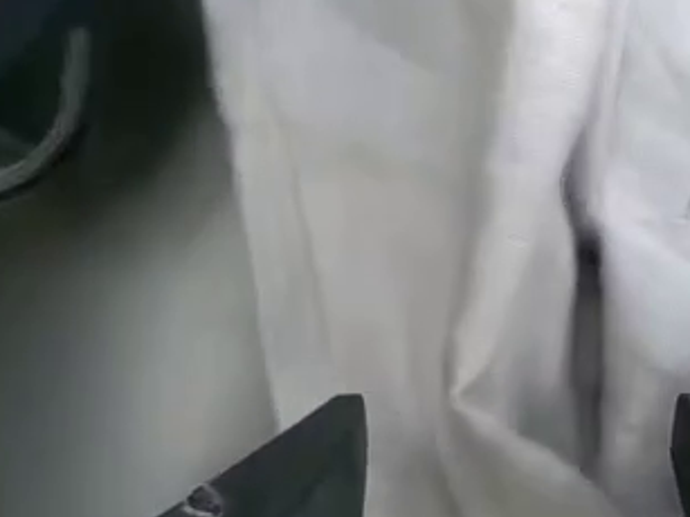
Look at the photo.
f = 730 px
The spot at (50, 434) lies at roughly 17.8 cm from the camera.
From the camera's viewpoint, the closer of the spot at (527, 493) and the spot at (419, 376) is the spot at (527, 493).
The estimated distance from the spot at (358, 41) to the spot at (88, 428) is 11.0 cm.
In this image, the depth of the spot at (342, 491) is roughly 8.8 cm.
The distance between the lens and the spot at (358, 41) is 17.7 cm.
